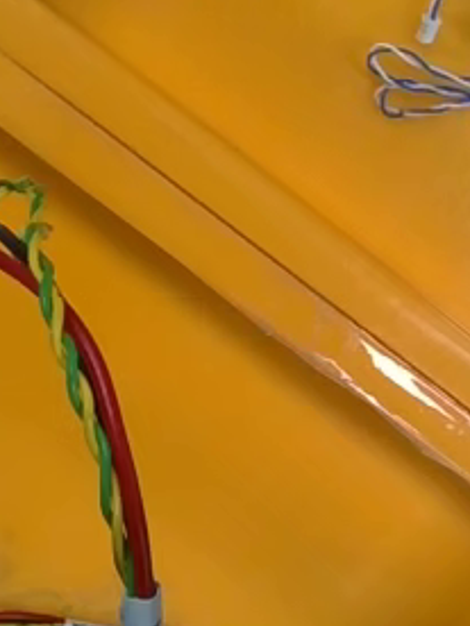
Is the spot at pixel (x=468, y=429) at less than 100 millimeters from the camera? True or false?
False
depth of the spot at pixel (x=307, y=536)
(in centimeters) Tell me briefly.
The depth of the spot at pixel (x=307, y=536) is 32.9 centimeters.
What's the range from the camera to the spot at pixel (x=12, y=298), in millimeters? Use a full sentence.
The camera is separated from the spot at pixel (x=12, y=298) by 294 millimeters.
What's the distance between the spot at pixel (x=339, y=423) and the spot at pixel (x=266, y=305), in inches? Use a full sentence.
The 3D distance between the spot at pixel (x=339, y=423) and the spot at pixel (x=266, y=305) comes to 3.7 inches.
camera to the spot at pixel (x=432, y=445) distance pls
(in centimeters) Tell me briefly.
The spot at pixel (x=432, y=445) sits 25.8 centimeters from the camera.
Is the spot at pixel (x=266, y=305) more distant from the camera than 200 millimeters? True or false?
True
